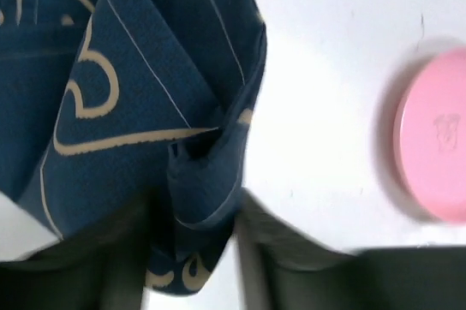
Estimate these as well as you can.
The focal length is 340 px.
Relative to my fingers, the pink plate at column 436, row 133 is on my right.
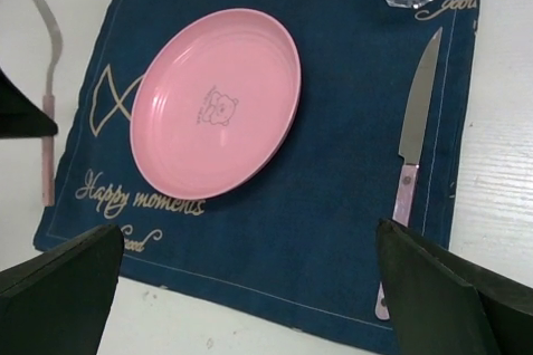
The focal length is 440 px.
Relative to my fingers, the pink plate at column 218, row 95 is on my left.
